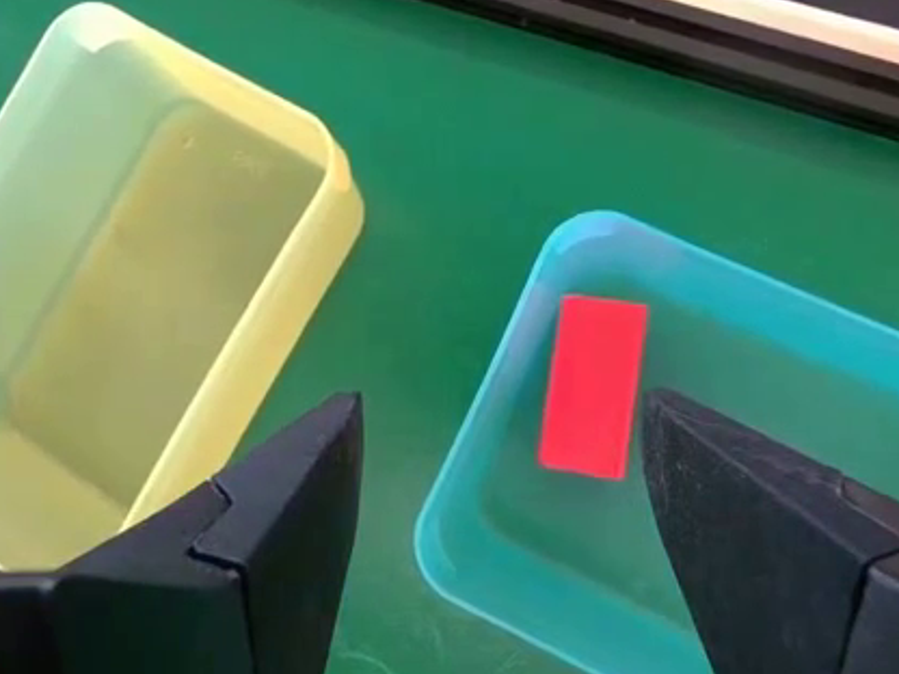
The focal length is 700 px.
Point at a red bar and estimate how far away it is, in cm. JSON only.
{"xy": [593, 383], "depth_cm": 25.4}
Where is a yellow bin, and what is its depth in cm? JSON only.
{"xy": [89, 335], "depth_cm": 32.8}
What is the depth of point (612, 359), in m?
0.253
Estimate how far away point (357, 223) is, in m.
0.299
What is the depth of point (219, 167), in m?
0.330
